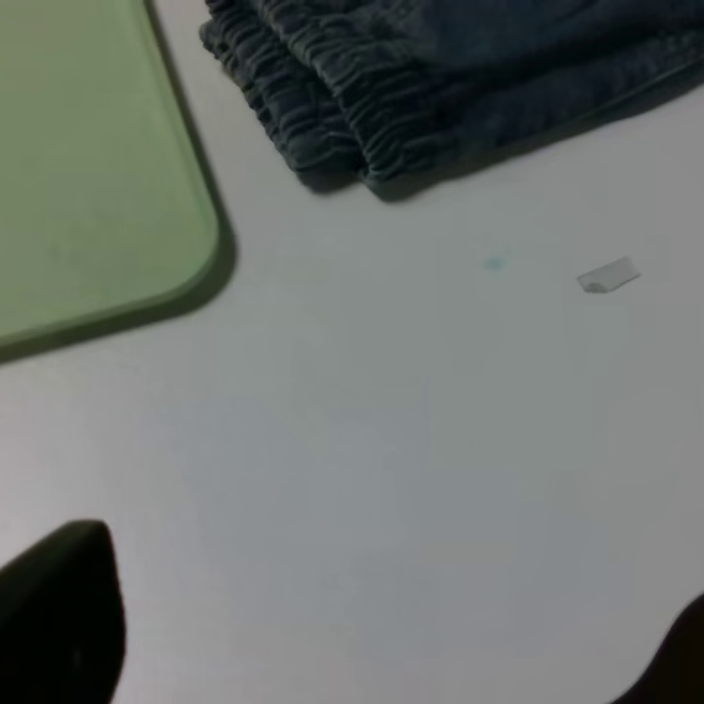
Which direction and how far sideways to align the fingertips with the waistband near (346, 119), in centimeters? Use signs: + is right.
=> -3.4
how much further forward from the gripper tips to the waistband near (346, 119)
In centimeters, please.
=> 26.3
